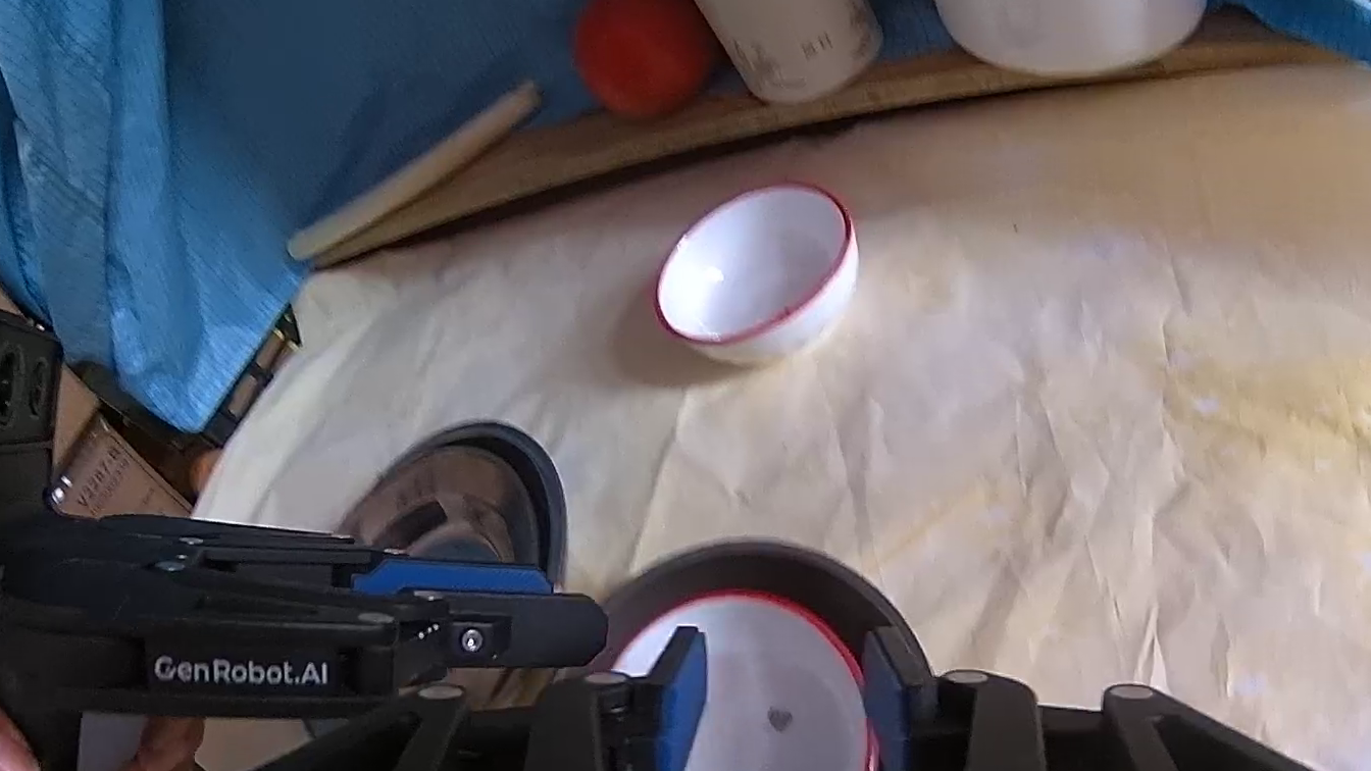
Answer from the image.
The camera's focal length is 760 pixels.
Teleop here, how wide is the small white red-rimmed bowl at (760,287) so I can set the jaws (m)? Use a full sentence.
Answer:
The small white red-rimmed bowl at (760,287) measures 0.087 metres across.
Measure the straight-line distance from the grey metal dish at (775,557) to the small white red-rimmed bowl at (760,287). Measure in m. Use a full sentence.
Answer:
The grey metal dish at (775,557) and the small white red-rimmed bowl at (760,287) are 0.166 metres apart.
